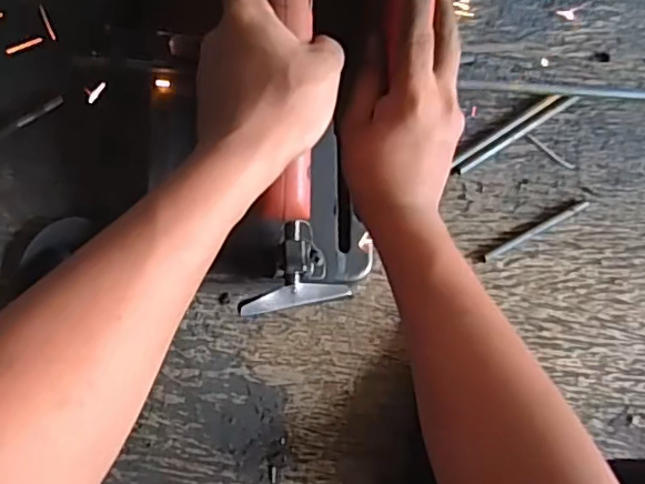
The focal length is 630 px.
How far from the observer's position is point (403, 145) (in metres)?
0.402

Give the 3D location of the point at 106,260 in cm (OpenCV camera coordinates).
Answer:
(-8.7, 0.8, 24.9)

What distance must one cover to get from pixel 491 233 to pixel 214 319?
1.173ft

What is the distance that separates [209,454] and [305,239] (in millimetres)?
277

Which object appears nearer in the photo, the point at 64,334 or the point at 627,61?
the point at 64,334

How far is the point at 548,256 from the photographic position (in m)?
0.806

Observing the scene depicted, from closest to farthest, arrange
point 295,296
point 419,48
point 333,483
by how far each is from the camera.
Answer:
point 419,48 < point 295,296 < point 333,483

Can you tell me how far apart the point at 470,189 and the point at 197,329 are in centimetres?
38.0

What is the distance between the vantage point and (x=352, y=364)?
75.2 centimetres

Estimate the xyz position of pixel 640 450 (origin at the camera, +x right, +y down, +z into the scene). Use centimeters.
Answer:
(38.1, 25.2, 78.3)

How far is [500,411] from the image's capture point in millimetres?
303

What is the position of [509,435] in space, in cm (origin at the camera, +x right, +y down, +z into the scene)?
(8.5, 8.9, 29.3)

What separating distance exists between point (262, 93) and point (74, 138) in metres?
0.500

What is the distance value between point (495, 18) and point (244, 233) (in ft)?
1.454

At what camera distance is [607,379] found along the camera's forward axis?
78.8 cm

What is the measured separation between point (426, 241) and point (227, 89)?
14.7cm

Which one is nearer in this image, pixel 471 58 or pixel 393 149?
pixel 393 149

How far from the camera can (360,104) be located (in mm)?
415

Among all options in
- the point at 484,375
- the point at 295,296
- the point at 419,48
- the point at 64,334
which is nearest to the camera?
the point at 64,334

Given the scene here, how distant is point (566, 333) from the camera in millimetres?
794

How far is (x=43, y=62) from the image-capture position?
29.20 inches

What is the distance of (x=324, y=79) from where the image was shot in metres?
0.340

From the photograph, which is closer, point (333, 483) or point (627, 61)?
point (333, 483)
